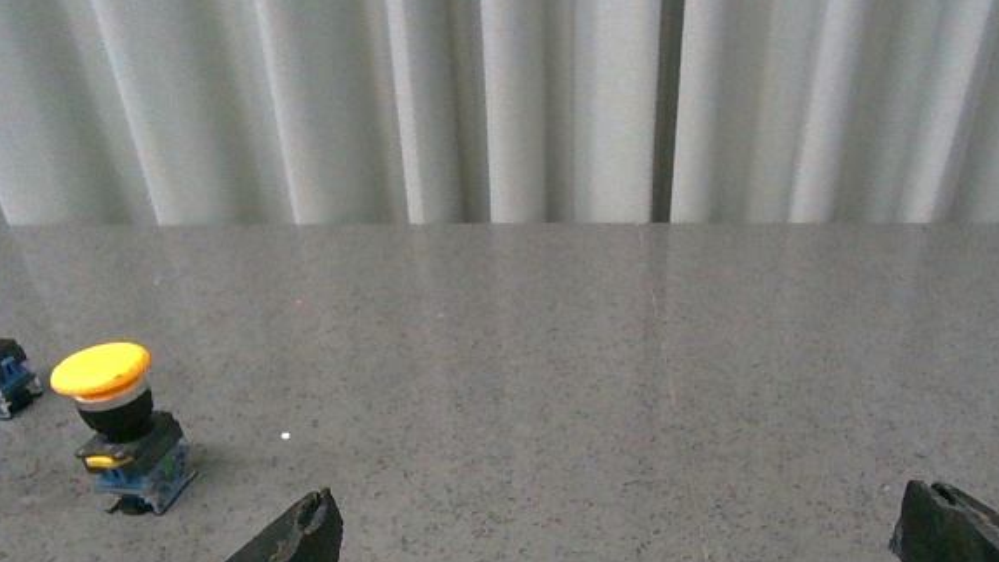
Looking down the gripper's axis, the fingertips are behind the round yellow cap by 18.0 cm.
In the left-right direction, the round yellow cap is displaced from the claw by 20.1 cm to the left.
